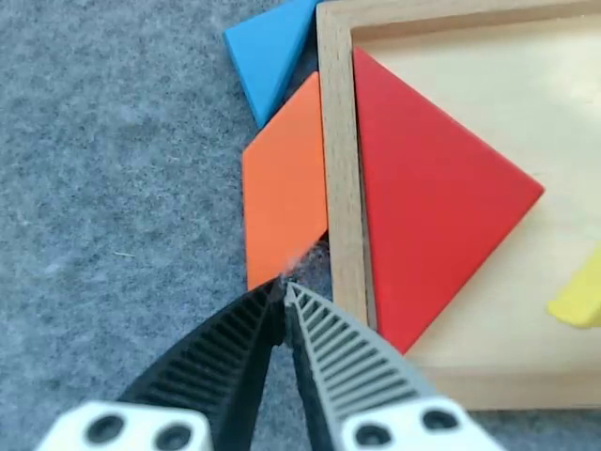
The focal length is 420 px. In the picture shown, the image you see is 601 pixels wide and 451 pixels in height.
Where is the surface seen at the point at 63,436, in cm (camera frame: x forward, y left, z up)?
(6.5, 3.6, -3.2)

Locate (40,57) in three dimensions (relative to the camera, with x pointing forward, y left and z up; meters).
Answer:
(0.145, 0.088, 0.057)

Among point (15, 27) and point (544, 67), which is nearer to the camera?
point (544, 67)

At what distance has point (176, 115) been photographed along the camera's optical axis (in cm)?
13.9

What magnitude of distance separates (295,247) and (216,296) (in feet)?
0.102

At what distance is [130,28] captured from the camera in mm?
142

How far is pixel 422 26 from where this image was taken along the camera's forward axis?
128mm

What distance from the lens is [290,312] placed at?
10.9cm

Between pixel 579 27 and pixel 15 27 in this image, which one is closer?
pixel 579 27

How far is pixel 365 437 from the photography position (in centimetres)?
6.8

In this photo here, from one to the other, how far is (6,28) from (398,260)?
0.508ft

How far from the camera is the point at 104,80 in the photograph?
0.466ft

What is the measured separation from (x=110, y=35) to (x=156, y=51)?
0.017m

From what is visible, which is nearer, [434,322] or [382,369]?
[382,369]

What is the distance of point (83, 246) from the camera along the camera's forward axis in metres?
0.139

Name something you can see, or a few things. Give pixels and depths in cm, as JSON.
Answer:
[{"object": "orange parallelogram", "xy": [284, 188], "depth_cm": 12.4}, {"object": "light blue triangle", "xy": [273, 48], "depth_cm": 12.9}]

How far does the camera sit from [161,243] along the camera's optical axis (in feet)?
0.447

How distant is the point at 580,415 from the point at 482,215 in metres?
0.064
